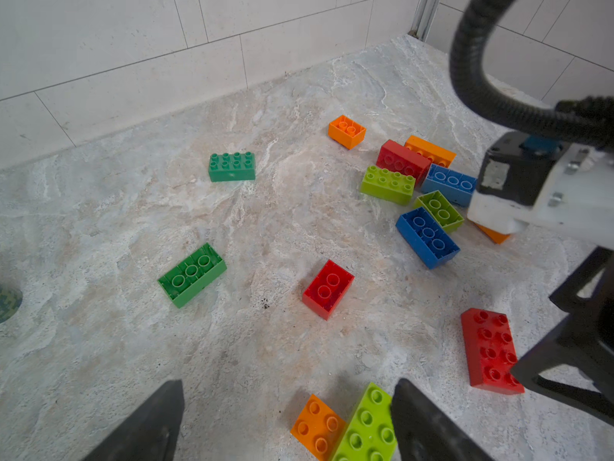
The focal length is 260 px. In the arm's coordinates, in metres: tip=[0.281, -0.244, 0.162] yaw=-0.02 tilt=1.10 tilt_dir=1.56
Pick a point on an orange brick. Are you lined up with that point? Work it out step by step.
Orange brick: at (315, 425)
Where the gripper would land if it went straight down: (291, 417)
Offset right in the image ≈ 0.019 m
Offset up in the image ≈ -0.007 m
Image right, in the arm's axes = (cos(yaw), sin(yaw)) = (cos(-0.02), sin(-0.02)) = (1.000, -0.020)
Image up, in the arm's axes = (-sin(yaw), cos(yaw)) = (0.020, 1.000)
Move = offset right × image right + offset up × image up = 0.019 × (1.000, -0.020) + (-0.007) × (0.020, 1.000) = (0.019, -0.007) m
Goal = tip + move = (0.281, -0.244) + (0.019, -0.007) = (0.300, -0.251) m
Distance to move = √(0.019² + (-0.007)²) = 0.02025 m
Lined up (within 0.02 m)? 0.02025 ≥ 0.02, so no
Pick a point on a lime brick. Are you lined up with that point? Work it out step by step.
Lime brick: at (365, 427)
Where the gripper would land if it went straight down: (291, 417)
Offset right in the image ≈ 0.053 m
Offset up in the image ≈ -0.008 m
Image right, in the arm's axes = (cos(yaw), sin(yaw)) = (cos(-0.02), sin(-0.02)) = (1.000, -0.020)
Image up, in the arm's axes = (-sin(yaw), cos(yaw)) = (0.020, 1.000)
Move = offset right × image right + offset up × image up = 0.053 × (1.000, -0.020) + (-0.008) × (0.020, 1.000) = (0.053, -0.009) m
Goal = tip + move = (0.281, -0.244) + (0.053, -0.009) = (0.334, -0.253) m
Distance to move = √(0.053² + (-0.009)²) = 0.054 m
Lined up (within 0.02 m)? 0.054 ≥ 0.02, so no
